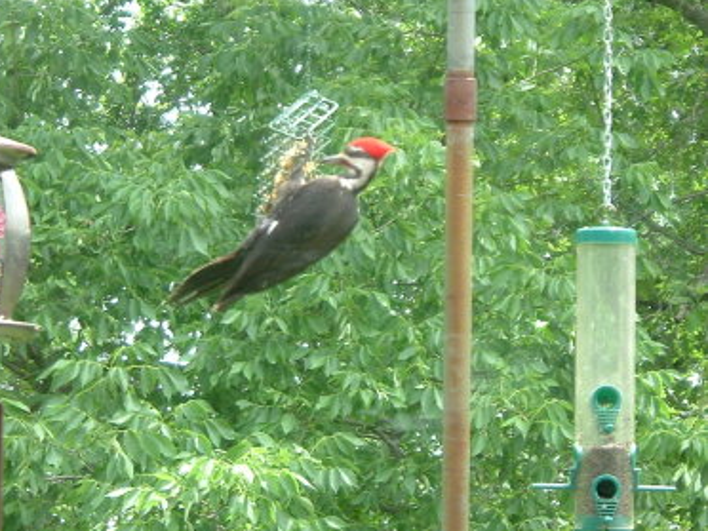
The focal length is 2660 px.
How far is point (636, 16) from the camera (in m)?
4.379
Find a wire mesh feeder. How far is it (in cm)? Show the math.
Pixel: (294, 147)
Edges: (257, 216), (320, 96)
Size in the image = sqrt((320 - 257)^2 + (216 - 96)^2) = 136 px
Physical size ≈ 18.1 cm
Depth = focal length * physical size / size in the image = 2660 * 18.1 / 136 = 354.0 cm
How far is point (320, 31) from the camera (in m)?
3.917
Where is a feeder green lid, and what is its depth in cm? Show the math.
Pixel: (606, 235)
Edges: (577, 235), (636, 236)
Size in the image = sqrt((636 - 577)^2 + (236 - 235)^2) = 59 px
Physical size ≈ 7.8 cm
Depth = focal length * physical size / size in the image = 2660 * 7.8 / 59 = 351.7 cm
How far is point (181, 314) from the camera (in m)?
3.581
